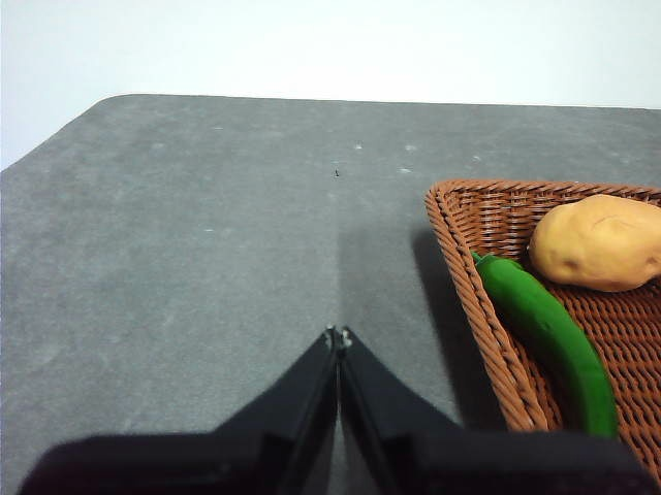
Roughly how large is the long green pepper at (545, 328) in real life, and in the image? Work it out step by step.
Actual span: about 12.5 cm
Edges: (495, 256), (617, 431)
Span in the image = sqrt((617 - 495)^2 + (431 - 256)^2) = 213 px
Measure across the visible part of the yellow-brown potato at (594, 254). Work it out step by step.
Actual span: about 6.4 cm
Edges: (594, 195), (594, 289)
Span in the image = 289 - 195 = 94 px
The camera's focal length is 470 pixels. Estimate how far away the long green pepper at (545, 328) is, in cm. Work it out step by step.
Distance from the camera = focal length * actual span / span in the image = 470 * 12.5 / 213 = 27.6 cm
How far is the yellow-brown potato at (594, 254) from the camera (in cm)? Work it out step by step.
Distance from the camera = focal length * actual span / span in the image = 470 * 6.4 / 94 = 32.0 cm
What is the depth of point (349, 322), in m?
0.314
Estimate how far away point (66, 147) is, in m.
0.536
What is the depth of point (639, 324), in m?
0.304
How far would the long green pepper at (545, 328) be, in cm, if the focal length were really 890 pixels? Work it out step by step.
Distance from the camera = focal length * actual span / span in the image = 890 * 12.5 / 213 = 52.2 cm
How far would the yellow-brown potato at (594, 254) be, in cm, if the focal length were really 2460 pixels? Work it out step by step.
Distance from the camera = focal length * actual span / span in the image = 2460 * 6.4 / 94 = 167.5 cm
